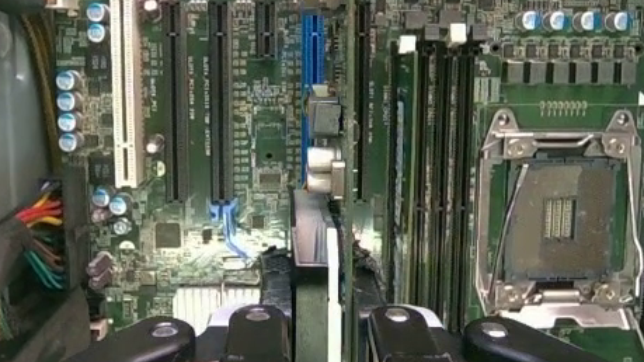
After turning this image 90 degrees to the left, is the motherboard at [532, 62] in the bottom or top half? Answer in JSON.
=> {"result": "top"}
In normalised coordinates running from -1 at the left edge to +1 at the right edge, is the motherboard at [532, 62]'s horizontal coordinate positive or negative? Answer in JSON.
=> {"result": "positive"}
